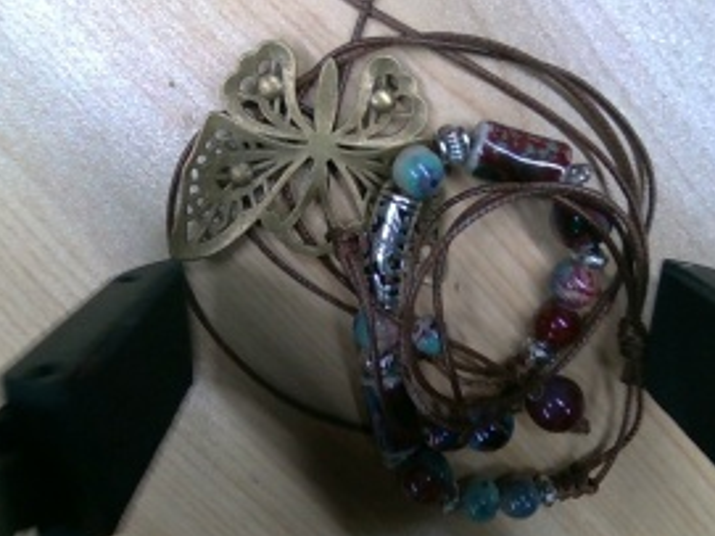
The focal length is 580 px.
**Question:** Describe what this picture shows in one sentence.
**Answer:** A tangle of brown cord jewelry with colorful beads and a bronze-colored butterfly pendant lies on a light wooden surface between two dark gripper fingers.

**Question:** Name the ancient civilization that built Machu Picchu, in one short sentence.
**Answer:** The Inca civilization built Machu Picchu.

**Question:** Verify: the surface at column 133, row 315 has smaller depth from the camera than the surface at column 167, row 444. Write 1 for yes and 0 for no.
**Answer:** 1

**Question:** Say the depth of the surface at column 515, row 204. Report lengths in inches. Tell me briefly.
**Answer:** Roughly 3.8 inches.

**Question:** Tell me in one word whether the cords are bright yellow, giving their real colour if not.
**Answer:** Brown

